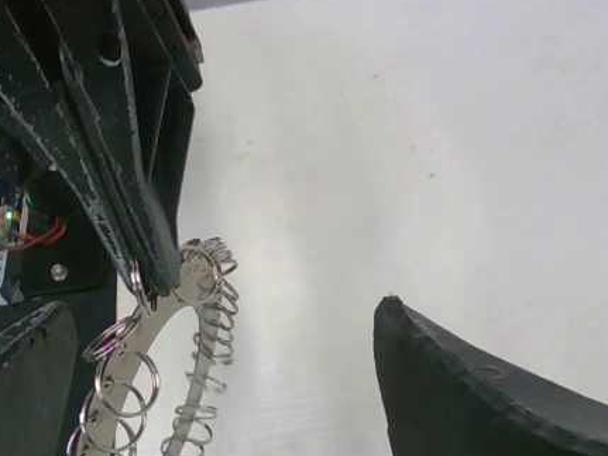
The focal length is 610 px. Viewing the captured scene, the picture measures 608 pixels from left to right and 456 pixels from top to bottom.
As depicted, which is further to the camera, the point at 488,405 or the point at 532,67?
the point at 532,67

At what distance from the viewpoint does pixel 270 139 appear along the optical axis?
0.57m

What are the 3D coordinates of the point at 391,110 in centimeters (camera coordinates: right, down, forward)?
(7.9, -10.9, 58.6)

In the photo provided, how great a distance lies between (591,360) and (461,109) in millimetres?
252

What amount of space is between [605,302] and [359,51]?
1.098 ft

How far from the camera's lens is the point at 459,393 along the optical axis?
9.7 cm

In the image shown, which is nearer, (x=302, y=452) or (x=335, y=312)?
(x=302, y=452)

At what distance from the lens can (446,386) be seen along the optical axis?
0.10m

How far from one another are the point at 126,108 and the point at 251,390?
11.06 inches

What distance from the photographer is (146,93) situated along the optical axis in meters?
0.22

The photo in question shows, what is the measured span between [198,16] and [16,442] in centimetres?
65.7

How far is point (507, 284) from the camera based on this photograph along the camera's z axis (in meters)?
0.47

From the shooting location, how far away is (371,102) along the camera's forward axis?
594mm

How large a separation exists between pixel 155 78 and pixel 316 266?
0.28m

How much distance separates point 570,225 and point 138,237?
0.39m

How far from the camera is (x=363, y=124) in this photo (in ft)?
1.90

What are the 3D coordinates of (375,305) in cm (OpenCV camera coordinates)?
(5.2, 5.8, 46.5)

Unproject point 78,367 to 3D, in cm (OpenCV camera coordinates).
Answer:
(-16.9, 10.5, 43.6)

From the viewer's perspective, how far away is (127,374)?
0.708 ft

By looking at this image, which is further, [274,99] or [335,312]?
[274,99]

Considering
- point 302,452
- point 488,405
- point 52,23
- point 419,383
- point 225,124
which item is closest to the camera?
point 488,405

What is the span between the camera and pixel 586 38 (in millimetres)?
632

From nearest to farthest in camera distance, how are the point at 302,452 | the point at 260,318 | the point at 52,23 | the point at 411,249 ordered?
the point at 52,23 < the point at 302,452 < the point at 260,318 < the point at 411,249
